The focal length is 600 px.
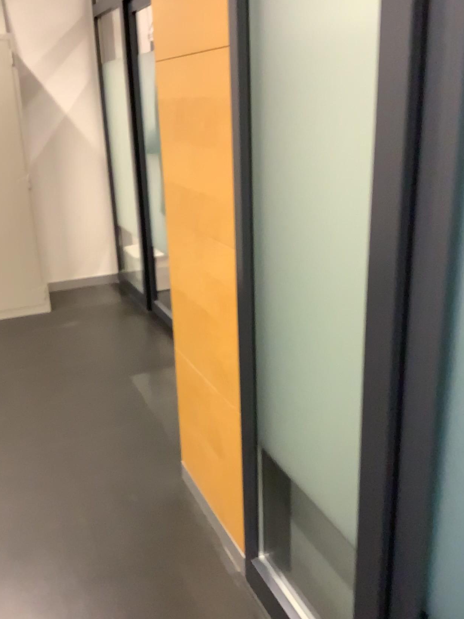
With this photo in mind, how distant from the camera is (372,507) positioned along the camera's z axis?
1.20 metres

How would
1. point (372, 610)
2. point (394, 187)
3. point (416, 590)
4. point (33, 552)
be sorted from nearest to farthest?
point (394, 187)
point (416, 590)
point (372, 610)
point (33, 552)

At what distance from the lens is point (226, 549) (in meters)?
2.06

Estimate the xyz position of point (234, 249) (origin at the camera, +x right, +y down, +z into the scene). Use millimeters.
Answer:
(8, -159, 1589)

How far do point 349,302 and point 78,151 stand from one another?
13.2 ft

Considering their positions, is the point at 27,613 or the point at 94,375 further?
the point at 94,375

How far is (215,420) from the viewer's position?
1.98 m

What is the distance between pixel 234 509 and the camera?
1.98 metres

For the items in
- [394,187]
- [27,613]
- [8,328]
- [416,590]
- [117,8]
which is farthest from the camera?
[117,8]

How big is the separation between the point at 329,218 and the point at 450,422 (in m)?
0.45

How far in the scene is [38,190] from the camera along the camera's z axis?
4.67 m

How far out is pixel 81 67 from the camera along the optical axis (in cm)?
454

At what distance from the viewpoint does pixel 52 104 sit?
453 cm

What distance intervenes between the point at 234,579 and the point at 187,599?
167mm

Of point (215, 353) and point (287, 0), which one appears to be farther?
point (215, 353)

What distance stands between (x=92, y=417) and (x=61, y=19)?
3087 millimetres

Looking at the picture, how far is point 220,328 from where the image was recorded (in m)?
1.82

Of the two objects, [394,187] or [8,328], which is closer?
[394,187]

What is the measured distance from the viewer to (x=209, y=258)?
180 centimetres

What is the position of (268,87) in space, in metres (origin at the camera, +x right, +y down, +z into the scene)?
(0.08, -0.51, 1.38)

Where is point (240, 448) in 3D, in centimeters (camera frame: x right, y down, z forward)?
(2, 40, 172)

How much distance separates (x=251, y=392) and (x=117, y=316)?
2752mm

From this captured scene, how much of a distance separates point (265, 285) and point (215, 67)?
0.58 m
